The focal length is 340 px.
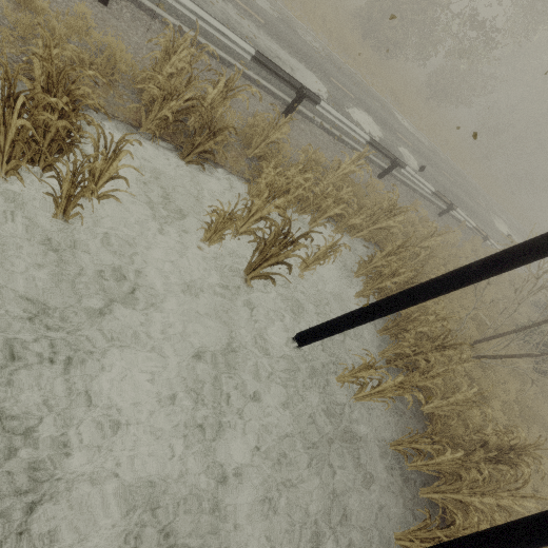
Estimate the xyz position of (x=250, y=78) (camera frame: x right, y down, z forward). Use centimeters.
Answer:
(-68, -551, 974)

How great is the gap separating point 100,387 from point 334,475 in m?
4.13

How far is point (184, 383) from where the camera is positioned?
4.86m

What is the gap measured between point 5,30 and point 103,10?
259 cm

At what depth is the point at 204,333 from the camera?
17.9ft

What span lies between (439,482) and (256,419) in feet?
13.6

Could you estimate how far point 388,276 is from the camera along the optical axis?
8.01 m

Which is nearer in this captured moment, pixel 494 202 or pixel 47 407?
pixel 47 407

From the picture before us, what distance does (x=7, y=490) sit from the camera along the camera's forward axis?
127 inches

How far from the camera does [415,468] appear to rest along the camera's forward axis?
6.67 meters

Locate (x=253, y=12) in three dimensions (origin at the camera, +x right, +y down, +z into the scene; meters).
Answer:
(-0.71, -8.91, 11.84)

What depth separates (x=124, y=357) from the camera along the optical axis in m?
4.51

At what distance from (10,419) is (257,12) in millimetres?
13926

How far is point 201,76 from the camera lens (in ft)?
27.3

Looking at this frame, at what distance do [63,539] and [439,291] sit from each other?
205 inches

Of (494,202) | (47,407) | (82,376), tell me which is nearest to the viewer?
(47,407)

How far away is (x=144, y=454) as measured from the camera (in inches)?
161

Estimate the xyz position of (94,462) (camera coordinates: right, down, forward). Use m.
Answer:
(-2.06, 2.16, 3.75)

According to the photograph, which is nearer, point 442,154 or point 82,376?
point 82,376

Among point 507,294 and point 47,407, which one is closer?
point 47,407

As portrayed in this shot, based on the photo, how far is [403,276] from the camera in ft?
25.9

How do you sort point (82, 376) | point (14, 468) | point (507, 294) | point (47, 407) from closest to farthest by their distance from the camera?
point (14, 468)
point (47, 407)
point (82, 376)
point (507, 294)

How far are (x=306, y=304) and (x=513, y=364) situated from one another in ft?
36.8
